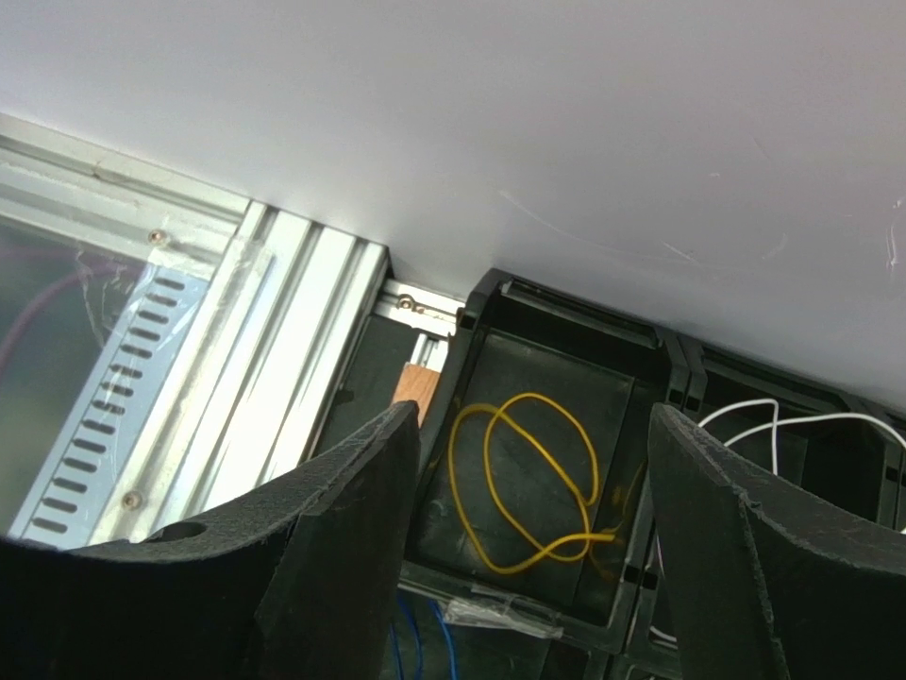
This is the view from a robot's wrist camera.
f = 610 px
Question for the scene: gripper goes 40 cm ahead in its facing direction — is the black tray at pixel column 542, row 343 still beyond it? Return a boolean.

False

